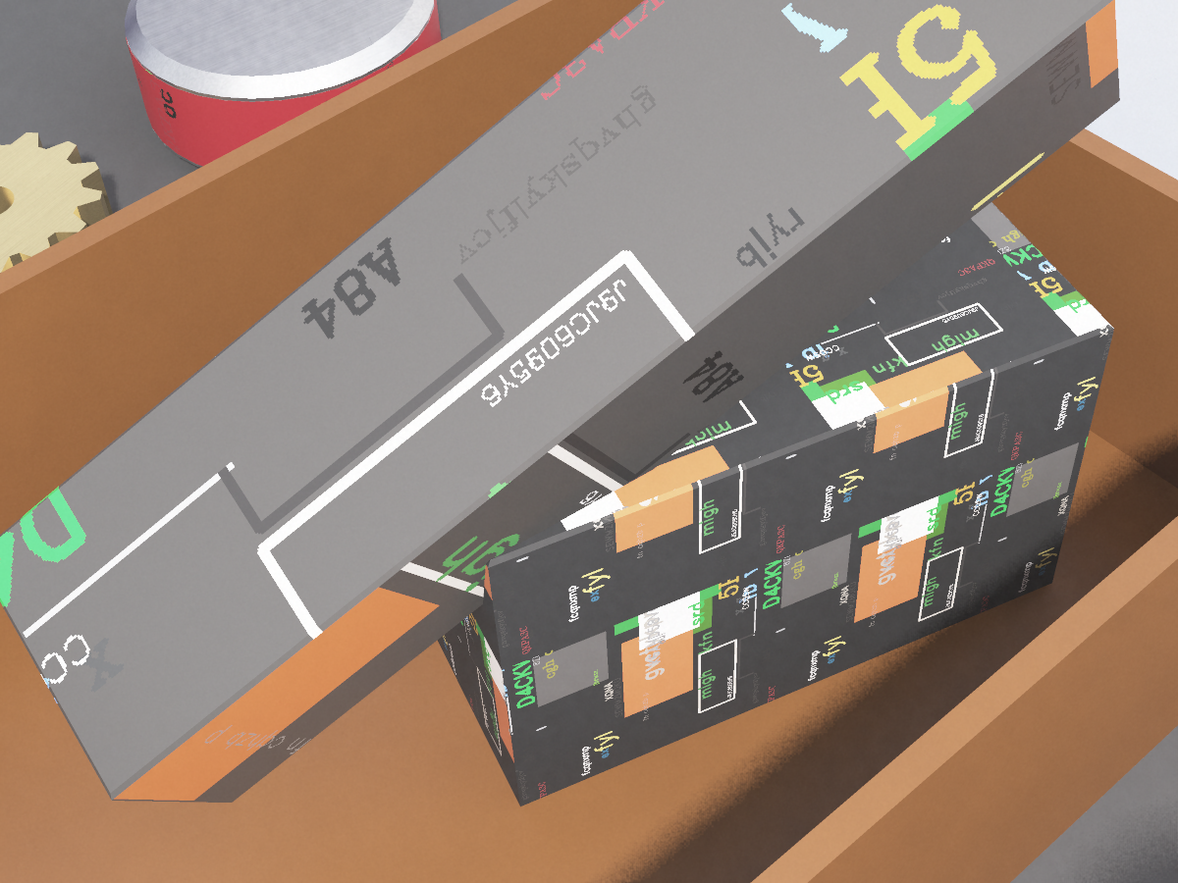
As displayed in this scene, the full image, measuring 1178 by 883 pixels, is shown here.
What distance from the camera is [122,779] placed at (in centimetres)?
27.8

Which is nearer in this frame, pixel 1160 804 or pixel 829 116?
pixel 829 116

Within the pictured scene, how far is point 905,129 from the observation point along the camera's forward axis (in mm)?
261

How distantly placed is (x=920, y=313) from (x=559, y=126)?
8.6 cm

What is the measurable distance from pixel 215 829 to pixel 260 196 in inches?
5.20

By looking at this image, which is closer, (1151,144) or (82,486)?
(82,486)

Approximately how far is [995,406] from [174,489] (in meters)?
0.15

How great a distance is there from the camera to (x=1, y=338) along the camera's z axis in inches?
13.95

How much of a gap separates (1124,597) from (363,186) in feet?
0.64

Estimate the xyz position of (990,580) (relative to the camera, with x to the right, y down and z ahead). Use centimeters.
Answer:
(8.2, 2.9, 36.6)

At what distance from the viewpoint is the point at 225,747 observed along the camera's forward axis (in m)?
0.29

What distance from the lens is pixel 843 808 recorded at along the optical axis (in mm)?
264

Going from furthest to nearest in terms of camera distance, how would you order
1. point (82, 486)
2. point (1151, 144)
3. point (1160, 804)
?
point (1151, 144) → point (1160, 804) → point (82, 486)

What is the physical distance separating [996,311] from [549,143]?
9.7 centimetres

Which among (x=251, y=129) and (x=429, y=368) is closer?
(x=429, y=368)

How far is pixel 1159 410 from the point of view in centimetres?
38.7

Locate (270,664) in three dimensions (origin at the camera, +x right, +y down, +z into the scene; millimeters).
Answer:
(-49, 34, 274)

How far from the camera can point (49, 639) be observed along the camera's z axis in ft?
0.94

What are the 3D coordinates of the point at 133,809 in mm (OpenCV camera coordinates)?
(-90, 73, 352)

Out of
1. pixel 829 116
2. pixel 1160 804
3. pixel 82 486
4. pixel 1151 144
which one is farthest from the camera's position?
pixel 1151 144

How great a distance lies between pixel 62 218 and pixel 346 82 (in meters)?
0.08

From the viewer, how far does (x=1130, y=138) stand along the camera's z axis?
81.7 centimetres

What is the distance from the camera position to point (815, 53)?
26.8cm
